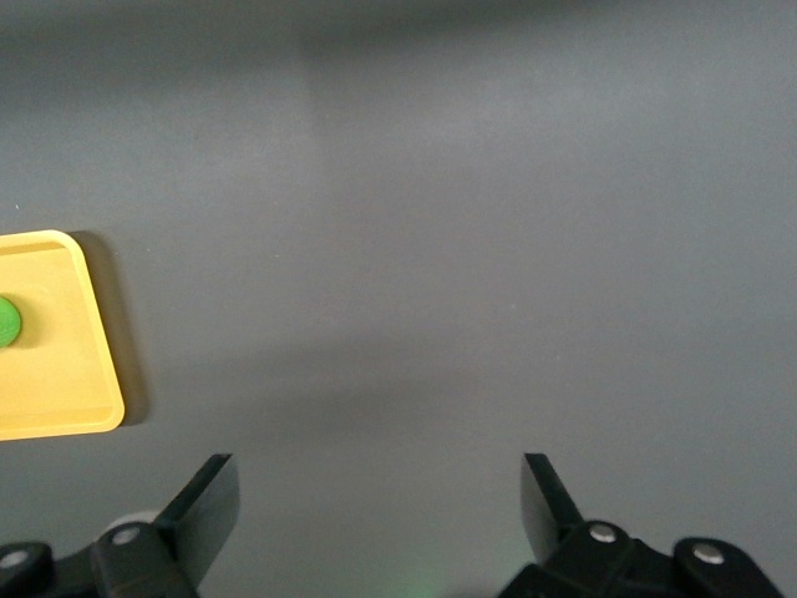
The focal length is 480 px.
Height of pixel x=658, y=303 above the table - 0.0 cm
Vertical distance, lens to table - 57.3 cm
